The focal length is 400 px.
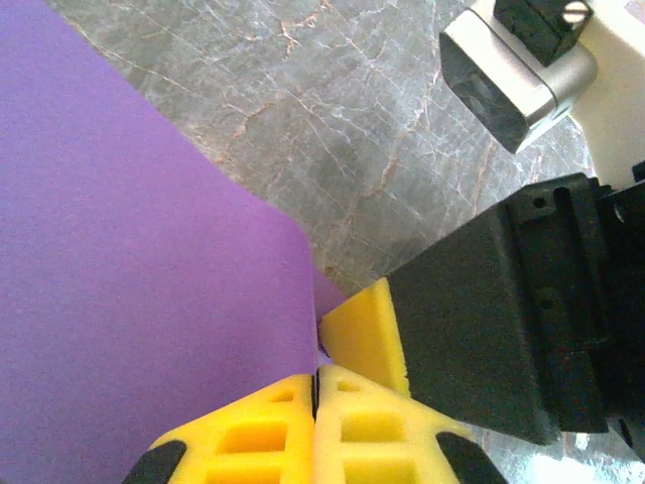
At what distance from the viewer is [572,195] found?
9.7 centimetres

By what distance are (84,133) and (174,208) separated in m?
0.032

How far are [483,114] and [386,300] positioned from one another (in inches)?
2.88

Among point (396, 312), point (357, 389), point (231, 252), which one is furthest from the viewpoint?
point (231, 252)

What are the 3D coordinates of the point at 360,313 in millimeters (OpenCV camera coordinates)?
(12, 20, 115)

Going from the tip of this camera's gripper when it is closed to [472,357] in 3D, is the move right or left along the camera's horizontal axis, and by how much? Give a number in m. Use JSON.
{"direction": "right", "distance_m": 0.037}

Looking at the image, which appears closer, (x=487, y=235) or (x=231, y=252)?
(x=487, y=235)

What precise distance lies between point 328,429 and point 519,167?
0.693 feet

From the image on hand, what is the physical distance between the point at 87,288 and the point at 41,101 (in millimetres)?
54

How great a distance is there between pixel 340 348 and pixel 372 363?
1.6 cm

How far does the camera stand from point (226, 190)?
0.428 ft

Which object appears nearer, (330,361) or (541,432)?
(541,432)

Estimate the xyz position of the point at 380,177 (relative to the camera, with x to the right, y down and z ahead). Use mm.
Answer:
(27, -28, 169)

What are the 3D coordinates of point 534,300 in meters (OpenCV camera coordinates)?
(0.055, 0.015, 0.099)

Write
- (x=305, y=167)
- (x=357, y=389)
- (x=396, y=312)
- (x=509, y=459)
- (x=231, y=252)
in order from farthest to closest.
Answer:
(x=509, y=459) → (x=305, y=167) → (x=231, y=252) → (x=396, y=312) → (x=357, y=389)

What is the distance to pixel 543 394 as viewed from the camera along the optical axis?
0.094m

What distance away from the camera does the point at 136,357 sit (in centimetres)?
10.8

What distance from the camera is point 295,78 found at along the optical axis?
0.514ft

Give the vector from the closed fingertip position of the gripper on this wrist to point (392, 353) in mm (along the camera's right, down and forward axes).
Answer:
(19, -5, 13)

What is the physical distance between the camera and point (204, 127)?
0.133 meters

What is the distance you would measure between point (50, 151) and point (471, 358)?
124 millimetres

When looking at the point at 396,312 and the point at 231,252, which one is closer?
the point at 396,312

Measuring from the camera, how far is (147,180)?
11.9 centimetres

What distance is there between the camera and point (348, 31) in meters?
0.177

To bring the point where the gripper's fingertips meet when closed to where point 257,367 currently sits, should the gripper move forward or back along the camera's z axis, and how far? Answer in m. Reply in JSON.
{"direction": "forward", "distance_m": 0.031}

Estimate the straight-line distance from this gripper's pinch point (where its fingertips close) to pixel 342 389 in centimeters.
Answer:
1.3

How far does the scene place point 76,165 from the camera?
11.0cm
